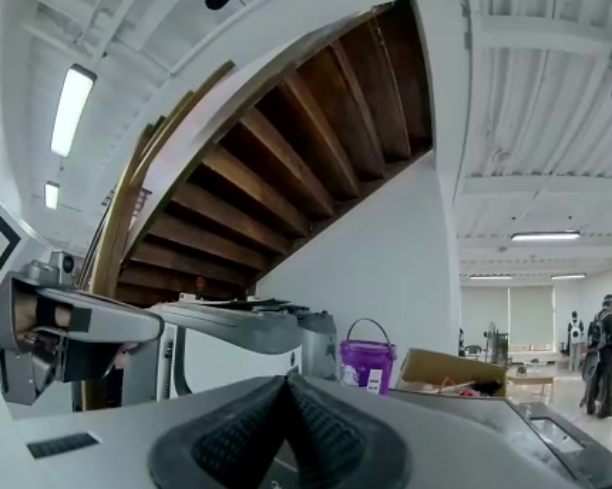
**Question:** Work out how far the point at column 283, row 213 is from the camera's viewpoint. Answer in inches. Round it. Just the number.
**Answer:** 64

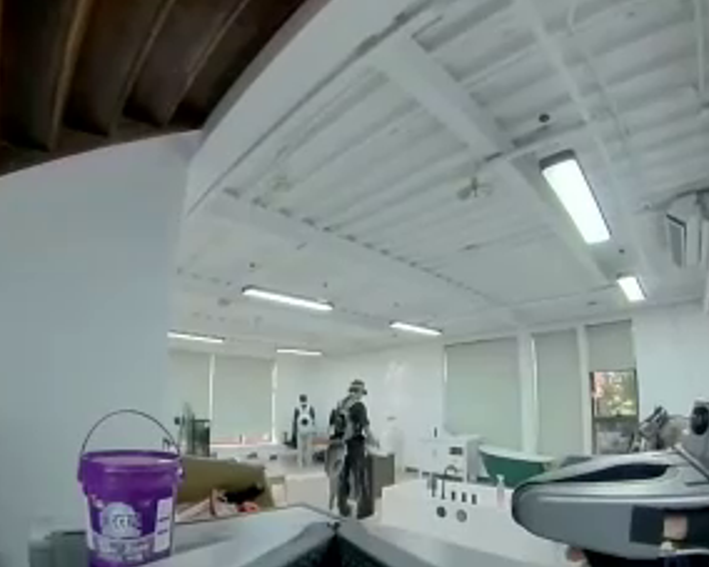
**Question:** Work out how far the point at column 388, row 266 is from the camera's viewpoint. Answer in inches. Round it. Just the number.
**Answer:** 151

